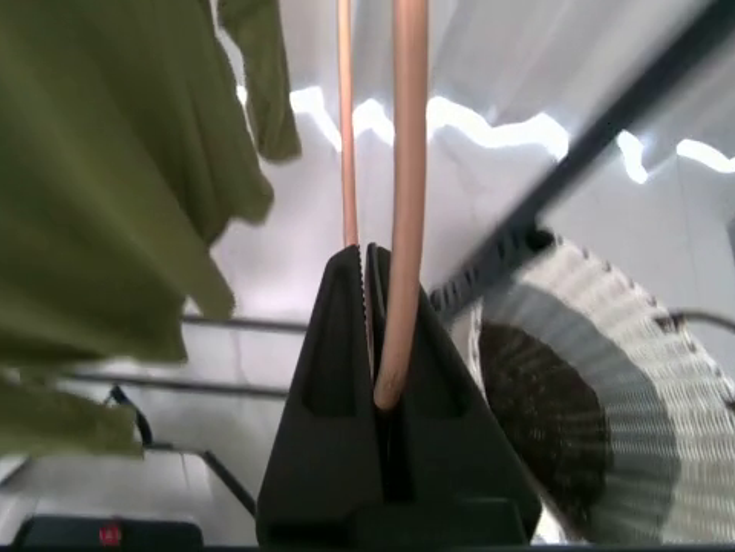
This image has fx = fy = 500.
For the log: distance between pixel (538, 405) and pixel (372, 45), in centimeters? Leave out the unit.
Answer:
84
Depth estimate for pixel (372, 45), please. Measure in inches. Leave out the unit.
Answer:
41
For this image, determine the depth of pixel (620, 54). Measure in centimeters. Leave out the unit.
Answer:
108
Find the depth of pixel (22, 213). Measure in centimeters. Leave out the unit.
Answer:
28
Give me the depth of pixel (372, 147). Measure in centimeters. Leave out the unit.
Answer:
126
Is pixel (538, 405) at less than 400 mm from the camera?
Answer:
no
